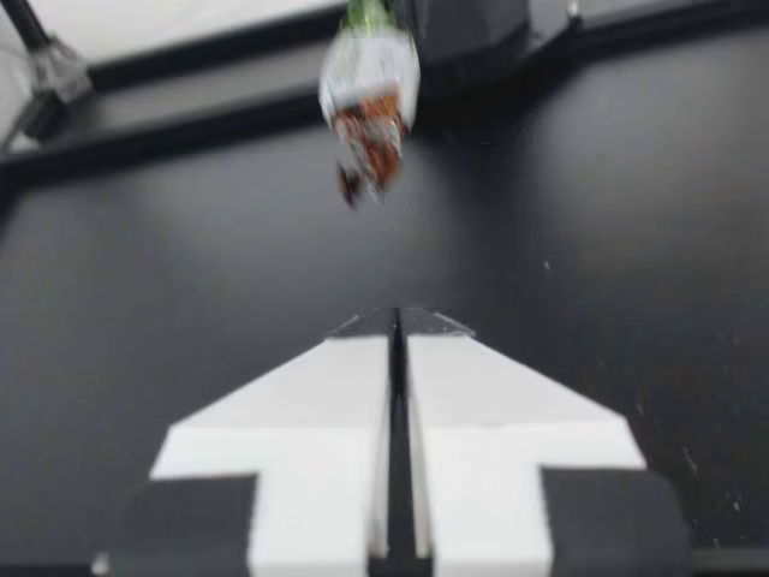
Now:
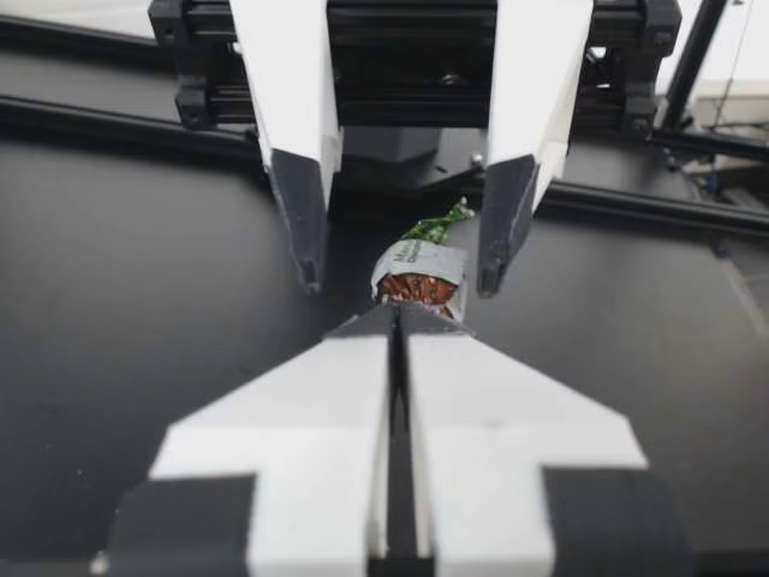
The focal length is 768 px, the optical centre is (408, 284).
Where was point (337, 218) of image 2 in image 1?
[450, 122]
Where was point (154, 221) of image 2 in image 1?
[286, 186]
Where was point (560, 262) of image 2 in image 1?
[693, 81]
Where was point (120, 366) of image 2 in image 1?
[292, 321]
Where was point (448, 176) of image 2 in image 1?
[547, 39]
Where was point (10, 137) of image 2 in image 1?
[147, 160]
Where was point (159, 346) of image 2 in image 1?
[320, 294]
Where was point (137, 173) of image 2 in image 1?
[259, 150]
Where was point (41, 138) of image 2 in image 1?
[172, 151]
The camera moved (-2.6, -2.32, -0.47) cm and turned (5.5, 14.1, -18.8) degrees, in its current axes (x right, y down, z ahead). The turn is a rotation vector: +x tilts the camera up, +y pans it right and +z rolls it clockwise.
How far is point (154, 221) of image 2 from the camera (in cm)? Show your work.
Same point in image 1: (286, 186)
Lens distortion: small
Corrected for the turn = (286, 186) rotated by (-5.5, -14.1, 18.8) degrees = (115, 187)
Disparity in x = 115 - 154 = -39 px
Pixels from centre = 115 - 408 = -293 px
Depth = (focal length * move right - pixels from centre * move ahead) / disparity = (768 * (-2.6) - (-293) * (-0.47)) / (-39) = (-1996.8 - 137.71) / (-39) = -2134.51 / (-39) = 54.7 cm
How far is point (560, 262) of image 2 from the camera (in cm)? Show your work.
Same point in image 1: (693, 81)
Lens distortion: small
Corrected for the turn = (693, 81) rotated by (-5.5, -14.1, 18.8) degrees = (526, 232)
Disparity in x = 526 - 560 = -34 px
Pixels from centre = 526 - 408 = 118 px
Depth = (focal length * move right - pixels from centre * move ahead) / disparity = (768 * (-2.6) - 118 * (-0.47)) / (-34) = (-1996.8 - (-55.46)) / (-34) = -1941.34 / (-34) = 57.1 cm
